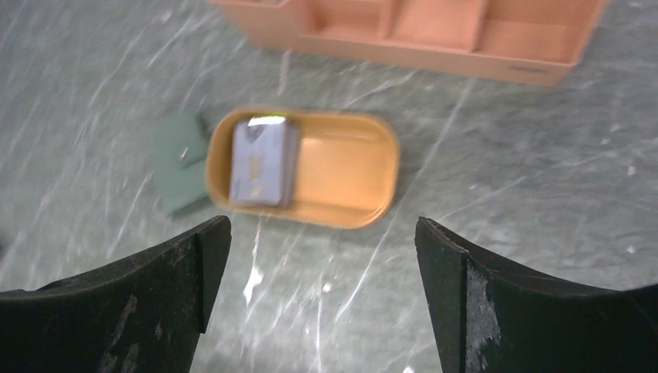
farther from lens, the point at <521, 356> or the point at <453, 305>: point at <453, 305>
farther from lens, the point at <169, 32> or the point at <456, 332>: point at <169, 32>
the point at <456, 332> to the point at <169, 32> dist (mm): 482
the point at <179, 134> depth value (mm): 401
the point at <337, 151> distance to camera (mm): 349
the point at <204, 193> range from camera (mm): 376
